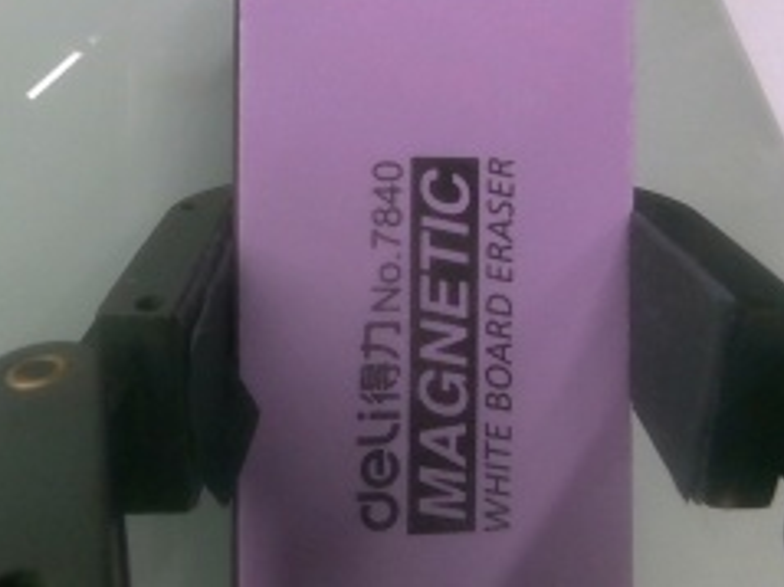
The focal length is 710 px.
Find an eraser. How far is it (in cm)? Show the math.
Pixel: (437, 37)
Edges: (237, 244), (624, 244)
Apparent span = 624 - 237 = 387 px
Physical span ≈ 4.4 cm
Depth = focal length × physical span / apparent span = 710 × 4.4 / 387 = 8.1 cm
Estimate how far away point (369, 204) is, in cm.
8.0
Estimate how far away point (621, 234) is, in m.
0.082
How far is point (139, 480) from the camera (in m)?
0.070
